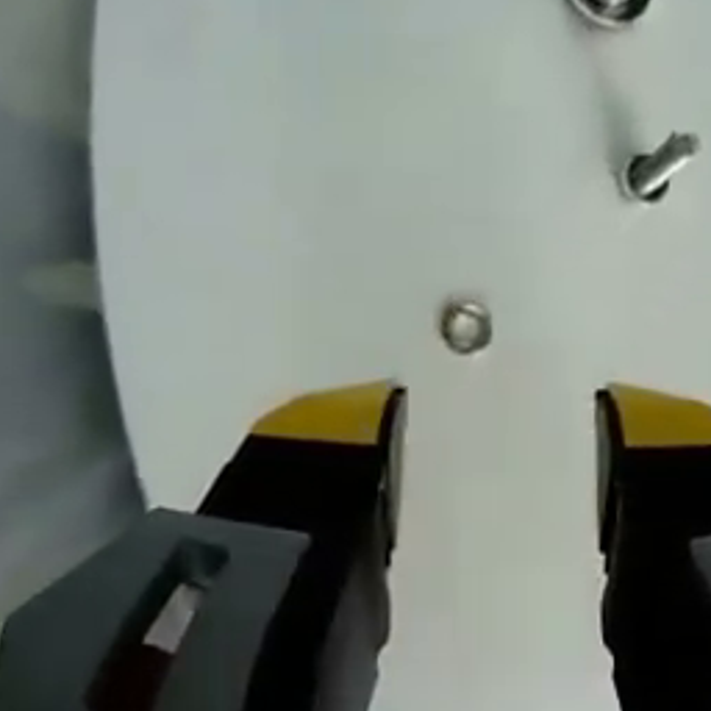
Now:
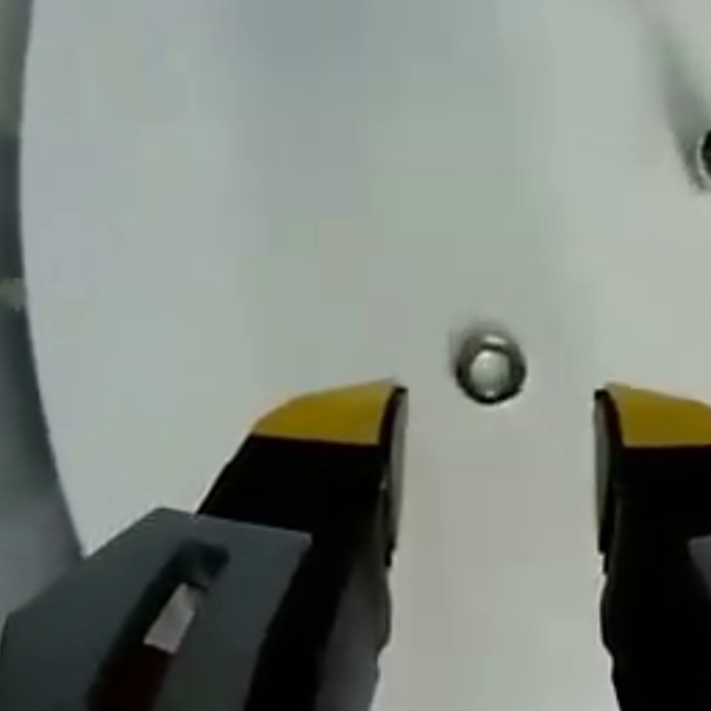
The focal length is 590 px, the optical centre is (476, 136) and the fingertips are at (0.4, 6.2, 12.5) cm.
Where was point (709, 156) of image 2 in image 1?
[632, 176]
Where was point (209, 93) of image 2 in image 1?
[248, 122]
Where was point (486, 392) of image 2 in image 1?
[463, 344]
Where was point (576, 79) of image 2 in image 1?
[534, 117]
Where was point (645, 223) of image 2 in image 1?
[586, 235]
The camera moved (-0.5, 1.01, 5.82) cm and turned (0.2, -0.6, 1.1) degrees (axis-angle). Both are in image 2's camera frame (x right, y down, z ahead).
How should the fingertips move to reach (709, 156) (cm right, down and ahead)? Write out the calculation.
Match in image 1: (632, 176)
Lens distortion: too large to triangulate
Depth by eye ≈ 16.1 cm
Right of the camera ≈ 6.7 cm
Down from the camera ≈ 0.6 cm
From the fingertips = (right, down, depth) − fingertips = (6.7, 0.6, 16.1) − (0.4, 6.2, 12.5) = (6.3, -5.6, 3.6) cm
If I closed now, would that point be between the fingertips? no
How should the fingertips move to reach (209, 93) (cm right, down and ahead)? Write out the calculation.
Match in image 1: (248, 122)
Lens distortion: too large to triangulate
Depth by eye ≈ 18.1 cm
Right of the camera ≈ -8.9 cm
Down from the camera ≈ -1.4 cm
From the fingertips = (right, down, depth) − fingertips = (-8.9, -1.4, 18.1) − (0.4, 6.2, 12.5) = (-9.3, -7.6, 5.6) cm
If I closed now, would that point be between the fingertips? no
